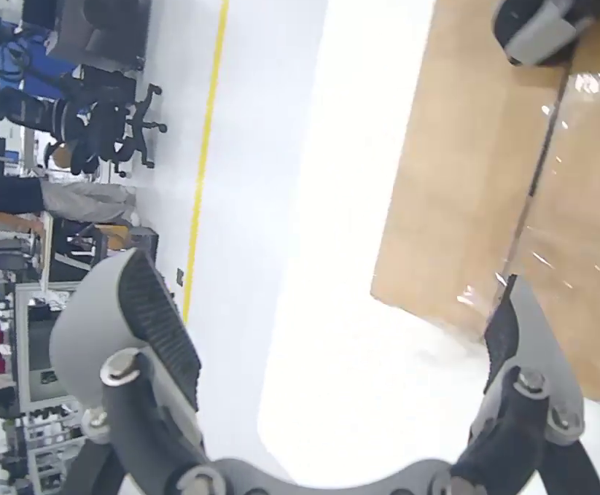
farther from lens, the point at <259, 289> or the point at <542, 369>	The point at <259, 289>
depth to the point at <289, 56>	1.7 m
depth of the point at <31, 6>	2.8 m
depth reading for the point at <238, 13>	2.0 m
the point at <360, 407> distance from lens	0.6 m
